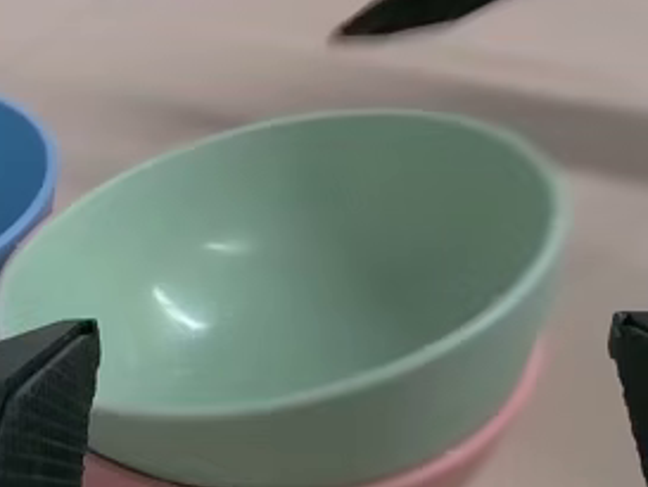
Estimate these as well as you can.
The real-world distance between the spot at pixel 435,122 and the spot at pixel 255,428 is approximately 12.6cm.
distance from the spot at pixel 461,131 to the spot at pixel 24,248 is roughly 12.2cm
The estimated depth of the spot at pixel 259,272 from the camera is 28.2cm.
